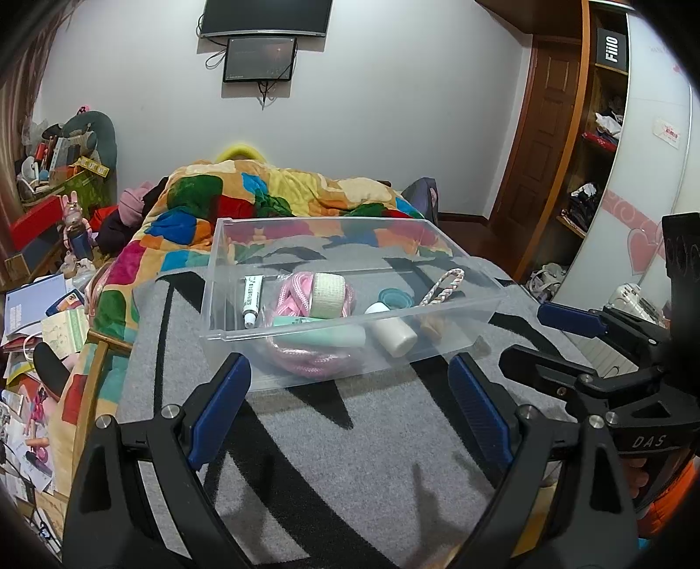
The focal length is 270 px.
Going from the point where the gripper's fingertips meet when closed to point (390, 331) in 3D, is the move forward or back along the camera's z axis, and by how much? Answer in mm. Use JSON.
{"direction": "forward", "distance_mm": 56}

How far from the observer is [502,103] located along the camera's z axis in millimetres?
1642

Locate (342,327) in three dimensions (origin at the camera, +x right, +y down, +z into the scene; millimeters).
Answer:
(-5, 28, 166)

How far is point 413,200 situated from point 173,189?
1.542 metres

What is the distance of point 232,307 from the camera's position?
24.9cm

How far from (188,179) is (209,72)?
1.079 m

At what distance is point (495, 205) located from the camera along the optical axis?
2.194 metres

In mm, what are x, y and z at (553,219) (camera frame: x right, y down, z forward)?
(1116, -350, 1132)

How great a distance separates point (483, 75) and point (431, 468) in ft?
7.871

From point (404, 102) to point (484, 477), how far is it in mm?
1952

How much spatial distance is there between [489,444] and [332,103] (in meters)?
1.782

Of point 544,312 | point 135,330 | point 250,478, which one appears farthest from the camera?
point 135,330

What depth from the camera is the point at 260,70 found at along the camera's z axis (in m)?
1.081

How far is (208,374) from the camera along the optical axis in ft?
0.616

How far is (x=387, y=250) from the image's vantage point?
1.136 feet

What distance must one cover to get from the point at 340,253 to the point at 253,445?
23.3 centimetres

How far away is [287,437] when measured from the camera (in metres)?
0.163

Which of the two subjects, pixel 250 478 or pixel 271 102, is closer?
pixel 250 478

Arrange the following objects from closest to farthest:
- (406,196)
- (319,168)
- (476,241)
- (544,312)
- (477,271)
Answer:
1. (544,312)
2. (477,271)
3. (319,168)
4. (406,196)
5. (476,241)

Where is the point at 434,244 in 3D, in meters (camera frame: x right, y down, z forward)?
(0.105, -0.049, 0.322)

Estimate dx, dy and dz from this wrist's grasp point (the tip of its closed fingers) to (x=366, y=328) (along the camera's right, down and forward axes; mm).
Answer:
(11, -5, 44)

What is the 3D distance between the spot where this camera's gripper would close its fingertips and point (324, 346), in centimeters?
4.6

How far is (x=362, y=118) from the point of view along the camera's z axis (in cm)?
152.1

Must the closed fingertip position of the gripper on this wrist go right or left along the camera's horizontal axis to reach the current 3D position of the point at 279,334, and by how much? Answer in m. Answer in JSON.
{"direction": "left", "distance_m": 0.040}

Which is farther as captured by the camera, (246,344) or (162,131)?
(162,131)

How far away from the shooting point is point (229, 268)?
26.3cm

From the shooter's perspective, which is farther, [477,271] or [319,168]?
[319,168]
